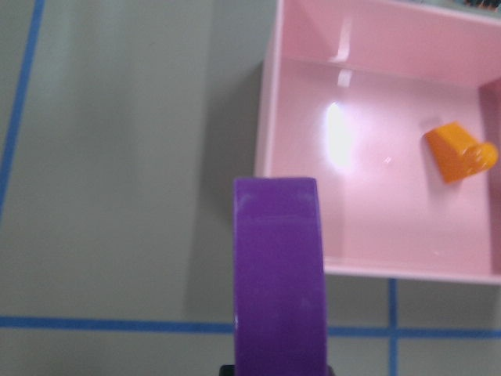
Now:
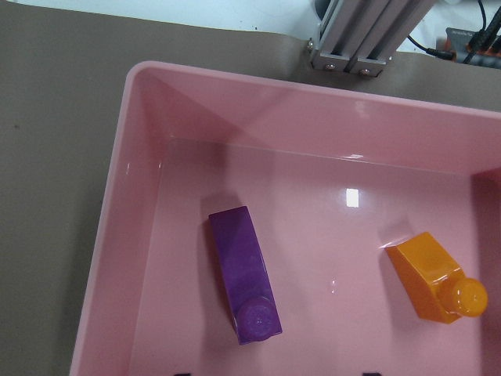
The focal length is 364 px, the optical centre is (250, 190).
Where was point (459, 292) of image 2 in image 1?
[478, 153]
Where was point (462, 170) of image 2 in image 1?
[473, 83]
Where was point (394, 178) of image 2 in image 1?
[426, 89]
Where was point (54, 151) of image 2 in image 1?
[182, 64]
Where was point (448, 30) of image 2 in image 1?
out of view
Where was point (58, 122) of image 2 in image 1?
[182, 42]
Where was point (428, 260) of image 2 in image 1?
[456, 138]
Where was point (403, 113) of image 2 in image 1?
[447, 27]
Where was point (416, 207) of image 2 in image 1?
[442, 109]
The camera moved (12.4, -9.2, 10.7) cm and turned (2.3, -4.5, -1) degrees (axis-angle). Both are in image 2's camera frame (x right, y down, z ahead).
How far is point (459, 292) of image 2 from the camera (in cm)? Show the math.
In image 1: (478, 153)
Lens distortion: small
With the camera's turn undone = (478, 153) rotated by (-2.3, 4.5, 1) degrees = (520, 171)
Parallax in y = 171 - 292 = -121 px
Pixels from centre = 171 - 190 = -19 px
Depth = (focal length · move down - pixels from centre · move ahead) / parallax = (364 · (-9.2) - (-19) · 10.7) / (-121) = (-3348.8 - (-203.3)) / (-121) = -3145.5 / (-121) = 26.0 cm
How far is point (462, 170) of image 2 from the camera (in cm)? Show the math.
In image 1: (473, 83)
Lens distortion: small
With the camera's turn undone = (473, 83) rotated by (-2.3, 4.5, 1) degrees = (513, 98)
Parallax in y = 98 - 170 = -72 px
Pixels from centre = 98 - 190 = -92 px
Depth = (focal length · move down - pixels from centre · move ahead) / parallax = (364 · (-9.2) - (-92) · 10.7) / (-72) = (-3348.8 - (-984.4)) / (-72) = -2364.4 / (-72) = 32.8 cm
